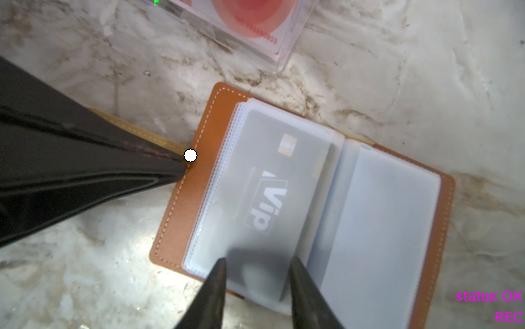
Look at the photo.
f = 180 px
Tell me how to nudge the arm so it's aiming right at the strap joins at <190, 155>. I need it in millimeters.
38 mm to the left and 43 mm up
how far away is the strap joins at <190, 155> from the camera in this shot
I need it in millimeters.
107 mm
